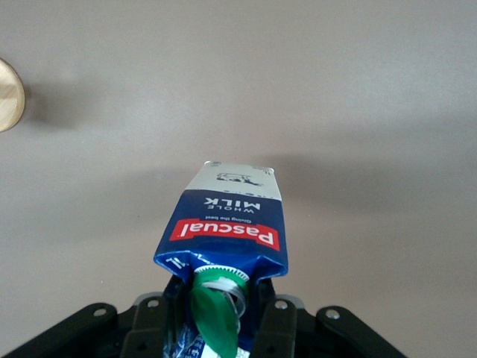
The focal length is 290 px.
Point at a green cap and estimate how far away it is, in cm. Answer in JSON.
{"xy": [214, 313], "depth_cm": 12.7}
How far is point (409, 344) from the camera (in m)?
0.57
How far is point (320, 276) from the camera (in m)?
0.54
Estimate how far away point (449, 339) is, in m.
0.56
